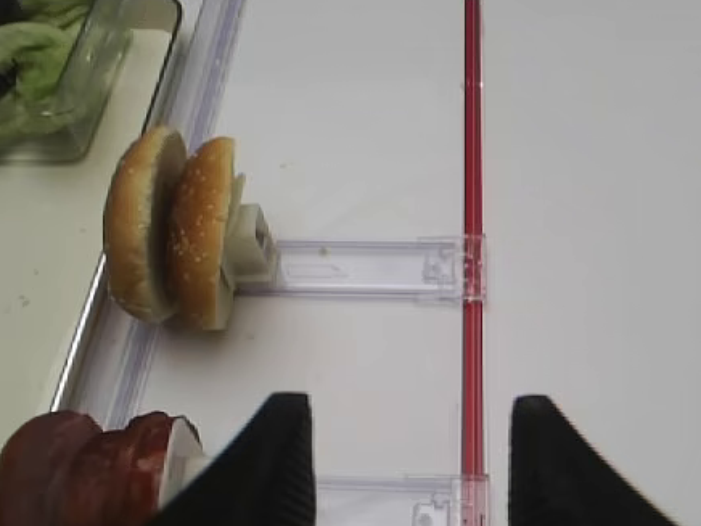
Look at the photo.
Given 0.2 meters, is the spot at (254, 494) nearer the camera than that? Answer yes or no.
Yes
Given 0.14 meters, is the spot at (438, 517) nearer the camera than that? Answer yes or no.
No
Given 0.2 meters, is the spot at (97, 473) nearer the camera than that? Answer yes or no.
No
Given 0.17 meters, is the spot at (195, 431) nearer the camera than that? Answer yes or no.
No
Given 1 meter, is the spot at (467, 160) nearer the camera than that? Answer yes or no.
Yes
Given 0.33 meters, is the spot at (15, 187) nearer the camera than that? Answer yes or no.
No
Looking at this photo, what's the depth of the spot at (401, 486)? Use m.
0.345 meters
